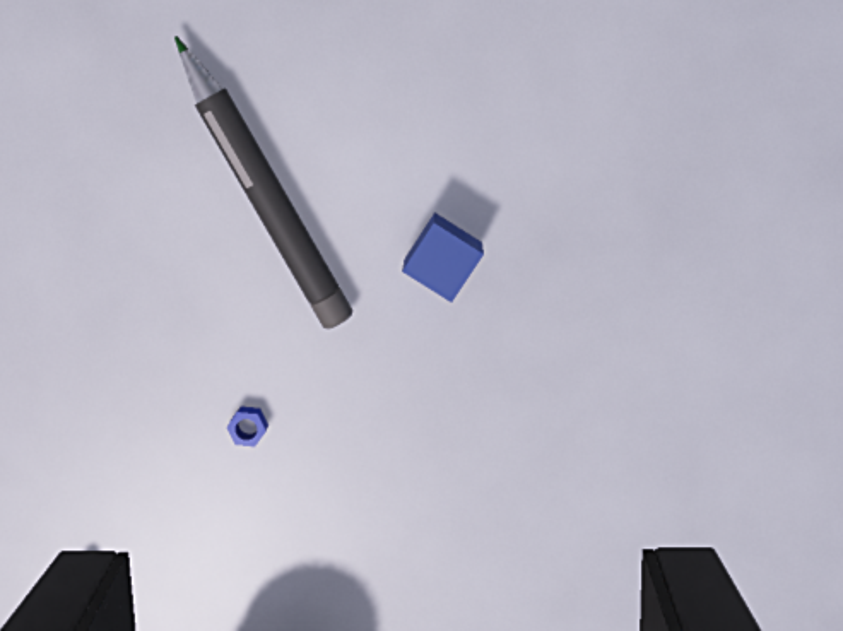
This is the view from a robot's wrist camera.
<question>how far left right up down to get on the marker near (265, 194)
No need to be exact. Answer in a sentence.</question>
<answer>The in-plane displacement between the gripper axis and the marker near (265, 194) amounts to 5 cm left and 0 cm up.</answer>
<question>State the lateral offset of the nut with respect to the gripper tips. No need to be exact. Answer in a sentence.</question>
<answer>Taken left-right from the claw, the nut is located 7 cm left.</answer>
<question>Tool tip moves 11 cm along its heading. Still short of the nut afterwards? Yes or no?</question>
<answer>yes</answer>
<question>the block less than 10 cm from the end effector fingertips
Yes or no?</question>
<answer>no</answer>
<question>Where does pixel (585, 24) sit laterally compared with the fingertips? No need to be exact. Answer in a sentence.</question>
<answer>The side-to-side move that centers the gripper on pixel (585, 24) is 6 cm right.</answer>
